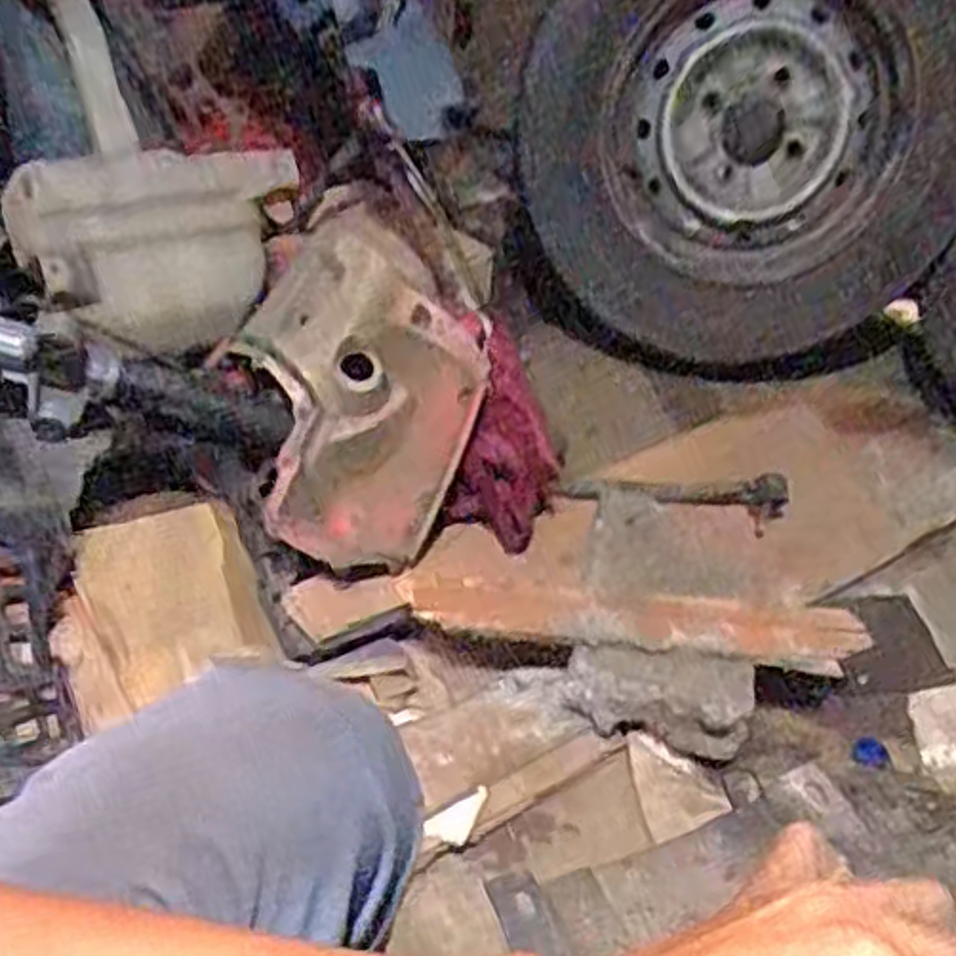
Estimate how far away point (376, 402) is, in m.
1.026
